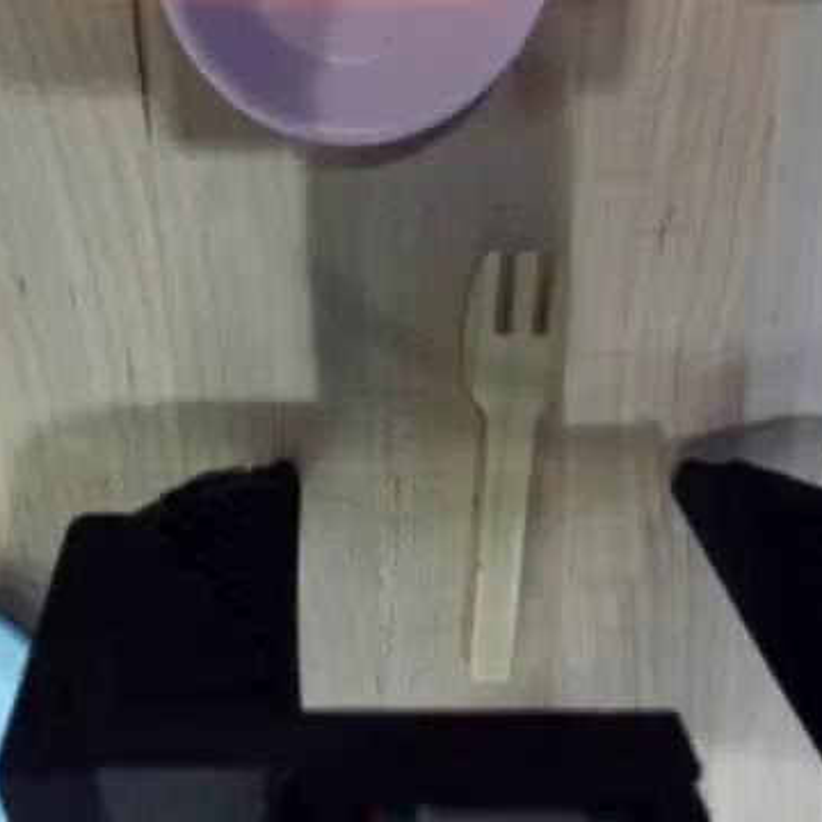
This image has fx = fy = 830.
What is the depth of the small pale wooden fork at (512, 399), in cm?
21.8
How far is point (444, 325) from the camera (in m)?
0.196
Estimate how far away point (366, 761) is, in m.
0.100
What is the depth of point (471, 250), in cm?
19.1
